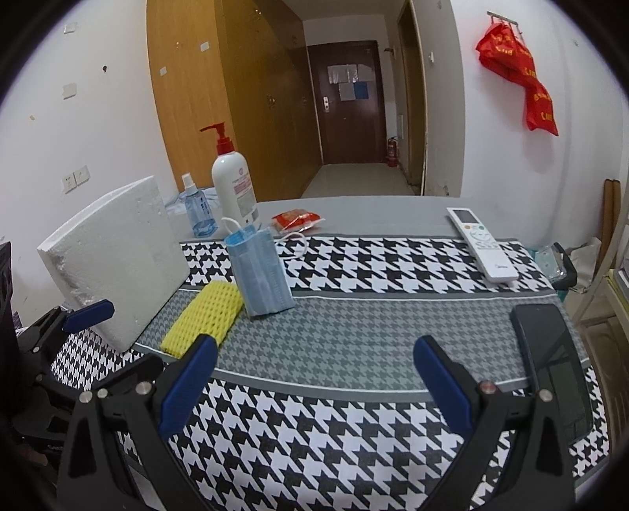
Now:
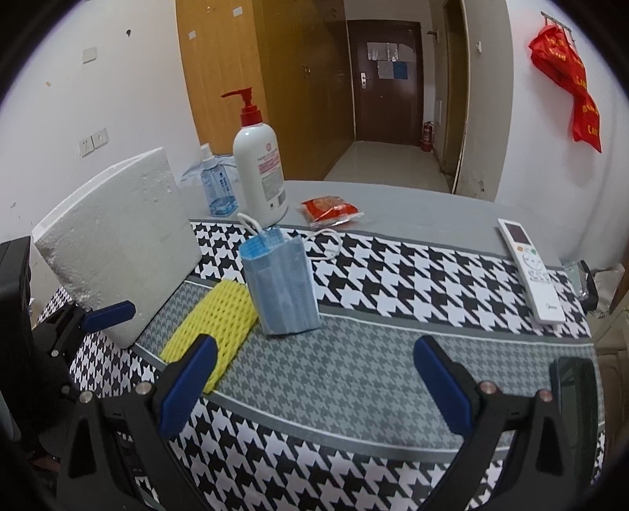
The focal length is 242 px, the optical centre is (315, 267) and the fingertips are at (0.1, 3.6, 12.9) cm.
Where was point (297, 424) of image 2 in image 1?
[281, 382]
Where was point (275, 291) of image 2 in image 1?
[253, 272]
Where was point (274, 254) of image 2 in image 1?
[251, 242]
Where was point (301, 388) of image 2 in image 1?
[282, 353]
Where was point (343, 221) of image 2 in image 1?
[308, 227]
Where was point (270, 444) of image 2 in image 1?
[260, 402]
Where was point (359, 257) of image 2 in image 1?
[323, 252]
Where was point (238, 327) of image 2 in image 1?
[226, 313]
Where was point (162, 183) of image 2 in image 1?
[153, 206]
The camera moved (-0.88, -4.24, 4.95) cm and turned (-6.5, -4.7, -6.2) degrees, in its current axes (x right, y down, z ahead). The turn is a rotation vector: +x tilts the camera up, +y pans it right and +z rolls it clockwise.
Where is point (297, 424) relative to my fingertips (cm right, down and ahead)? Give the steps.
In image 1: (281, 382)
Lens distortion: too large to triangulate
Depth ≈ 15.0 cm
Right of the camera ≈ -1.3 cm
Down from the camera ≈ 11.5 cm
Offset = (right, down, depth) - fingertips = (-1.3, 11.5, 15.0) - (0.1, 3.6, 12.9) = (-1.4, 7.9, 2.1) cm
Between the fingers? no
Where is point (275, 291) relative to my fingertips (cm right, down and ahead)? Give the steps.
In image 1: (253, 272)
Lens distortion: small
Without the rotation = (253, 272) rotated by (6.5, 4.7, 6.2) degrees = (275, 239)
Shift in y = 239 - 291 = -52 px
Pixels from centre = 239 - 267 = -28 px
Depth = (focal length * move down - pixels from centre * move ahead) / shift = (242 * (-4.24) - (-28) * 4.95) / (-52) = (-1026.08 - (-138.6)) / (-52) = -887.48 / (-52) = 17.1 cm
Right of the camera = (x - centre x) * depth / focal length = (275 - 315) * 17.1 / 242 = -2.8 cm
Down from the camera = (y - centre y) * depth / focal length = (291 - 267) * 17.1 / 242 = 1.7 cm
Offset = (right, down, depth) - fingertips = (-2.8, 1.7, 17.1) - (0.1, 3.6, 12.9) = (-2.9, -1.9, 4.2) cm
Between the fingers? no
